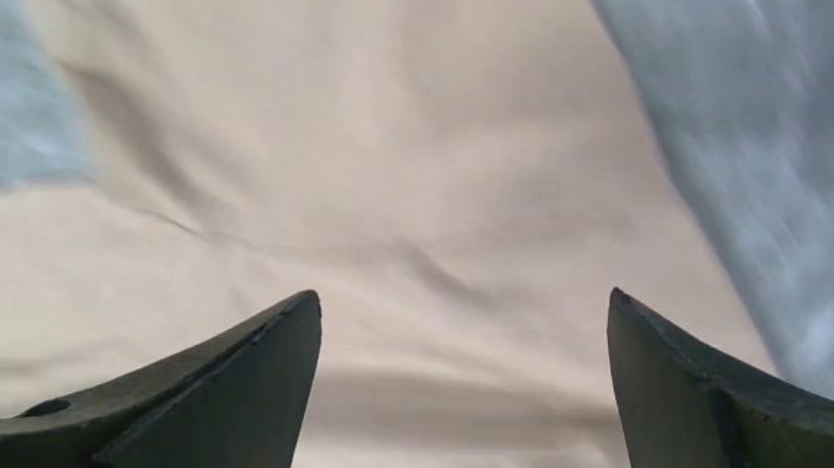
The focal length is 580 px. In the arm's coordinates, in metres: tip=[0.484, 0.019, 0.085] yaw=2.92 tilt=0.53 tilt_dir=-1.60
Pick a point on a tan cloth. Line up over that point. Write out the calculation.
Tan cloth: pixel (357, 96)
Where the gripper would land: (490, 218)
Offset right in the image ~ -0.047 m
Offset up in the image ~ 0.045 m
Image right, in the arm's axes = (cos(yaw), sin(yaw)) = (cos(2.92), sin(2.92)) = (-0.976, 0.220)
Image up, in the arm's axes = (-sin(yaw), cos(yaw)) = (-0.220, -0.976)
Move = offset right * image right + offset up * image up = -0.047 * (-0.976, 0.220) + 0.045 * (-0.220, -0.976) = (0.036, -0.054) m
New position = tip + move = (0.484, 0.019) + (0.036, -0.054) = (0.520, -0.035) m
Length of the move = sqrt(0.036**2 + (-0.054)**2) = 0.065 m
Lined up already (within 0.02 m)? 0.065 >= 0.02, so no
